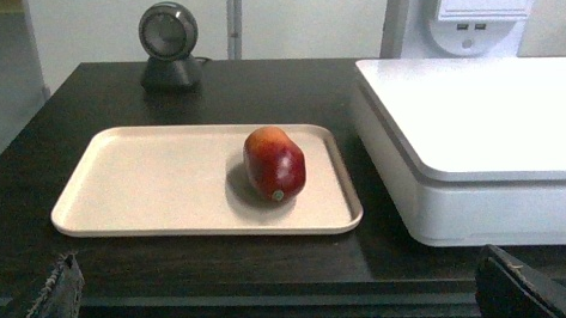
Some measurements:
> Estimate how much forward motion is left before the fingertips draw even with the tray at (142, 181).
0.377m
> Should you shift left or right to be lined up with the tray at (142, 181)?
left
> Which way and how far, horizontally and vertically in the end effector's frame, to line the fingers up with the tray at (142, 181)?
0.107m left; 0.213m down
